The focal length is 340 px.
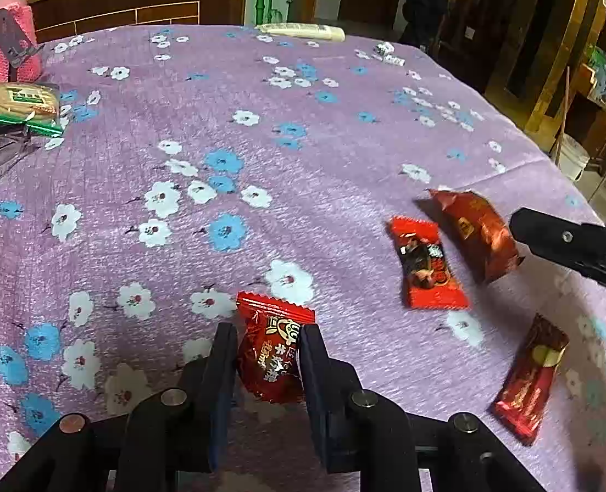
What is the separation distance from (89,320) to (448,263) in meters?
0.205

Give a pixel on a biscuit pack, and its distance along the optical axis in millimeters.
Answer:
[24,105], 202 millimeters

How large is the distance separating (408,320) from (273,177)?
0.417ft

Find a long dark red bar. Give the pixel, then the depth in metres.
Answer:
(532, 380), 0.144 metres

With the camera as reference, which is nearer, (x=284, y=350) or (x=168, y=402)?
(x=168, y=402)

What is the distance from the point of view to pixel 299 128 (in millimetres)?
274

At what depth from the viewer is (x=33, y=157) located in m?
0.196

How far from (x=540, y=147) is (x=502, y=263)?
222.5cm

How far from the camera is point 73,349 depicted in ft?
0.396

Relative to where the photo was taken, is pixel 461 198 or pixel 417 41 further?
pixel 417 41

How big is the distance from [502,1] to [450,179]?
3.345 m

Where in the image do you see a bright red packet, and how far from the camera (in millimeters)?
(428, 264), 180 millimeters

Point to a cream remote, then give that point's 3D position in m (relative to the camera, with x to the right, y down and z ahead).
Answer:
(301, 31), at (0.007, -0.343, 0.464)

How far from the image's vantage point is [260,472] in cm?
10.9

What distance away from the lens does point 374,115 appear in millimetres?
320

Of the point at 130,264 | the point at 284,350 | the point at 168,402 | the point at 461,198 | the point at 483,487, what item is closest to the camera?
the point at 483,487

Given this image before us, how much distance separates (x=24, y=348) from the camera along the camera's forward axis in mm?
111

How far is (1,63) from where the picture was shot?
223mm

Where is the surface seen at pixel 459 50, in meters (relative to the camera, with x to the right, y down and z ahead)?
(1.500, -1.783, 2.500)

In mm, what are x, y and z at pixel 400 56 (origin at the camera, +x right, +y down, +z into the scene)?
(173, -318, 490)

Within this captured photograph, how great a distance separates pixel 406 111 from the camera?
13.49 inches

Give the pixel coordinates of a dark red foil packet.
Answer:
(480, 234)

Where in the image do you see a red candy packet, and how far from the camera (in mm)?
(274,347), 109 mm
